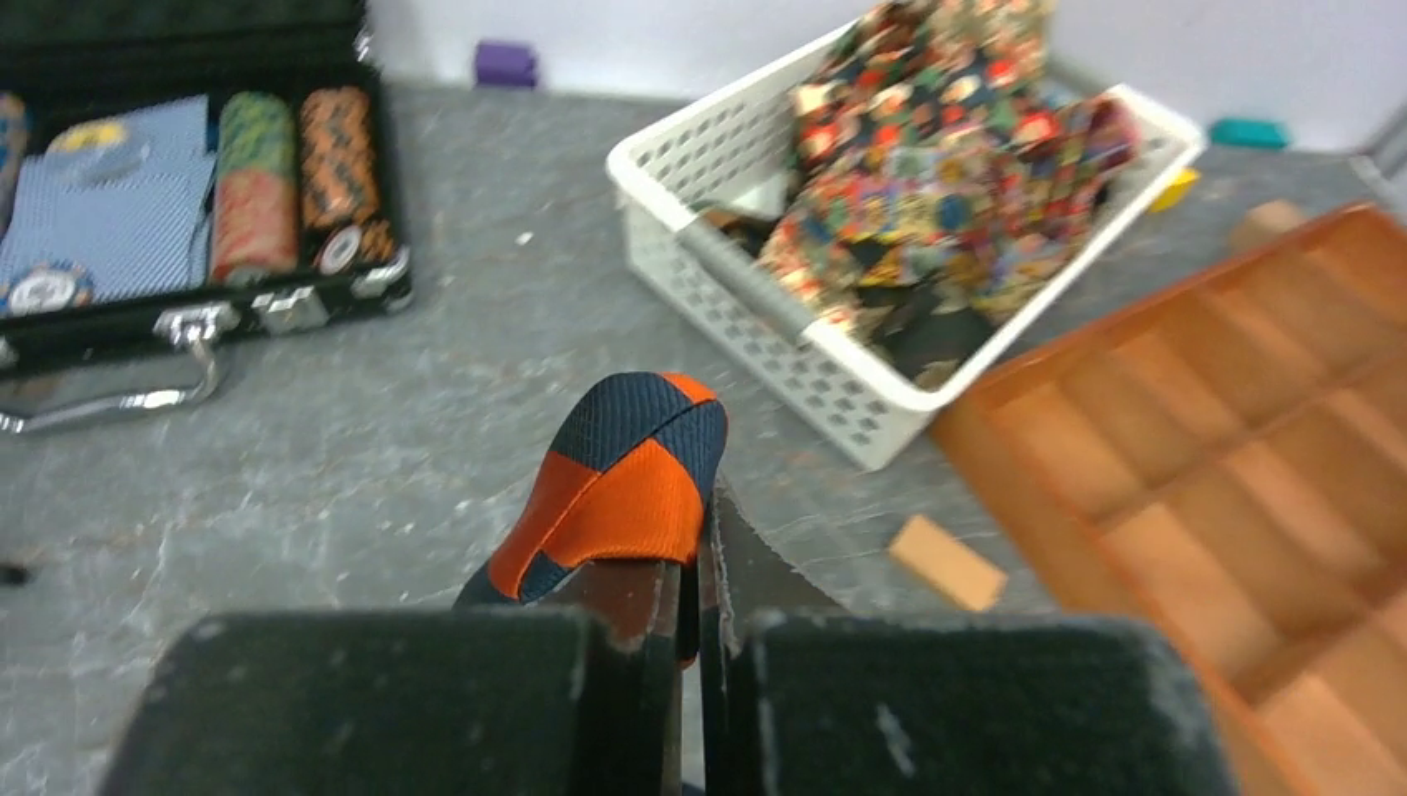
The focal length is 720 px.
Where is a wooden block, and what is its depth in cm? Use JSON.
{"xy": [939, 559], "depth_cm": 33.5}
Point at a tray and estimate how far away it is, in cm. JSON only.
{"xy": [1180, 448], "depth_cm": 35.4}
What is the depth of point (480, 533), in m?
0.336
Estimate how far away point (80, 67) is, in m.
0.433
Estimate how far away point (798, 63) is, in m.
0.425
